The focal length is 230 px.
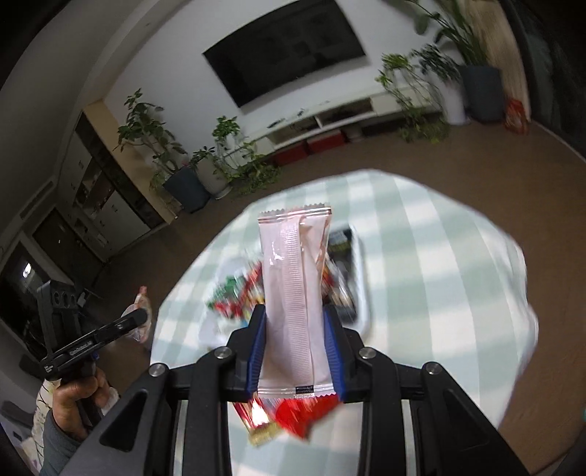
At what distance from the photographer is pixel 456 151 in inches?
44.86

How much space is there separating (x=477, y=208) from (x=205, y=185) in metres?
2.486

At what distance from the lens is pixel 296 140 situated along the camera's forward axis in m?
1.913

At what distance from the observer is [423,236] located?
0.299m

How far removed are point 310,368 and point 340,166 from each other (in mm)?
1729

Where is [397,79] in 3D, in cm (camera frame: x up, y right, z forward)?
(141.7, 83.9, 125.1)

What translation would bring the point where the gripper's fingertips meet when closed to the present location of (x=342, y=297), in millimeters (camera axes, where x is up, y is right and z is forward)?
(-18, 61, 145)

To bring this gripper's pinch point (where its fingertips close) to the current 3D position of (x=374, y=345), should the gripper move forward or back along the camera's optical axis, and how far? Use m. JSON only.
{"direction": "forward", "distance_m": 0.106}

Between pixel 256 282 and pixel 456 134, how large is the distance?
1942 millimetres

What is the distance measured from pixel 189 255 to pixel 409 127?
2240 millimetres

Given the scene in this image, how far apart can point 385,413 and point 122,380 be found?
201.5cm

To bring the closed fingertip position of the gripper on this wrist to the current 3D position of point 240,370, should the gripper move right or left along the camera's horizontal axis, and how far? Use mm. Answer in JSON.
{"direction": "left", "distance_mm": 20}

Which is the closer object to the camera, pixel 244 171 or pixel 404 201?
pixel 404 201

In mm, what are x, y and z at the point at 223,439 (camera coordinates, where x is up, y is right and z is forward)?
(-50, -19, 43)

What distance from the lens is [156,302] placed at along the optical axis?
162.7 cm

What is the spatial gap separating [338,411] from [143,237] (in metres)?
4.111

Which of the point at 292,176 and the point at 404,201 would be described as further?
the point at 292,176

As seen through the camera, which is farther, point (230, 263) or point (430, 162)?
point (430, 162)

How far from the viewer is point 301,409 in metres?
0.191

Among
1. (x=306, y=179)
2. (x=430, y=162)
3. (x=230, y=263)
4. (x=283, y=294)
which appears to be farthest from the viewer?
(x=306, y=179)

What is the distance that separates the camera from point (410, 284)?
0.263m

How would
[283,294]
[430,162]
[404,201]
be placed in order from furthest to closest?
[430,162] → [404,201] → [283,294]

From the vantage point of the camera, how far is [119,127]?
5.096 ft

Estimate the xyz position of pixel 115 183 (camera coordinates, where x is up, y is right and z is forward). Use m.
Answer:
(1.071, -2.689, 2.488)

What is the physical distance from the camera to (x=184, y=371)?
70 mm

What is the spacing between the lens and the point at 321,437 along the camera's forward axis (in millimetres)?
184

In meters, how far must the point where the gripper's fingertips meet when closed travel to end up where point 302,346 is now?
0.021
